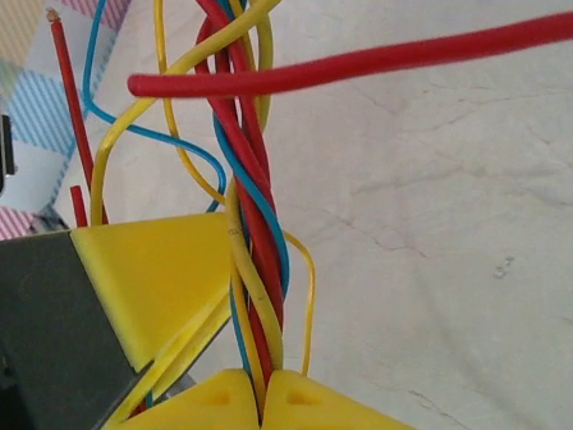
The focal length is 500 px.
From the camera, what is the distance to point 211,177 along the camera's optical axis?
1.295 ft

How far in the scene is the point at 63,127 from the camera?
0.627 meters

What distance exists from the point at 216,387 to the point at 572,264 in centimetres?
18.2

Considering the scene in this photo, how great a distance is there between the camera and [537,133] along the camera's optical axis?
233 millimetres

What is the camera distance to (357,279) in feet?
0.922

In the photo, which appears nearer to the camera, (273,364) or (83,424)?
(273,364)

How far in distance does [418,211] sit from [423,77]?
0.076m

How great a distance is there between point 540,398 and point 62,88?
600mm

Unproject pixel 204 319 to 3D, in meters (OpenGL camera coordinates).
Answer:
(-0.020, -0.025, -0.120)

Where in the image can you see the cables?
(256, 234)

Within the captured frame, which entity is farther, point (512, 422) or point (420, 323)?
point (420, 323)

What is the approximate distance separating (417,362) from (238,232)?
182 mm

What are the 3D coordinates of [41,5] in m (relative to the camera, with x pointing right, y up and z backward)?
(-0.286, 0.245, -0.564)

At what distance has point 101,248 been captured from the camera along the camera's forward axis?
4.30 inches

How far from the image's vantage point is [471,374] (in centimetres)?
22.9

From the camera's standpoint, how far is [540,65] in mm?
238

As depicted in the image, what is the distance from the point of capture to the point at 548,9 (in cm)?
24.2

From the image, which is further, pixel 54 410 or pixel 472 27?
pixel 472 27
